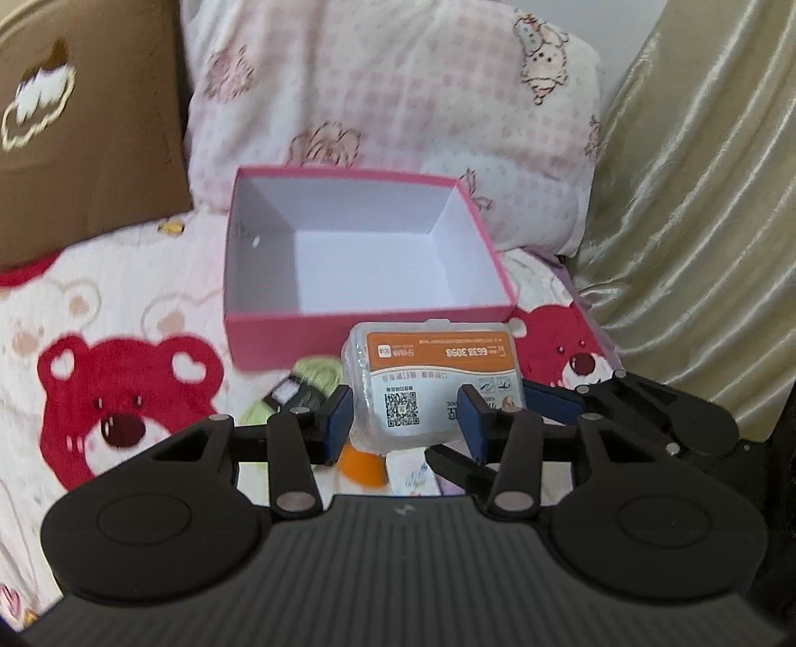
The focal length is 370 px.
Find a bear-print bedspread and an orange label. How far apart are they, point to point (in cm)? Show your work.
Bear-print bedspread: at (125, 398), depth ≈ 28.8 cm
Orange label: at (441, 352), depth ≈ 14.3 cm
Gap in the image plane ≈ 30.1 cm
Depth gap = 28.8 − 14.3 = 14.5 cm
Total distance = √(gap in the image plane² + depth gap²) = √(30.1² + 14.5²) = 33.4 cm
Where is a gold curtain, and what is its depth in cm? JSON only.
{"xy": [697, 199], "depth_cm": 58.2}
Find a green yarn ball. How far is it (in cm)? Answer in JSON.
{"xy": [309, 374], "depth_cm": 30.5}
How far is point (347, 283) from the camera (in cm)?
45.4
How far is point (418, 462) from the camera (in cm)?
34.7
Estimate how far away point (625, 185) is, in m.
0.722
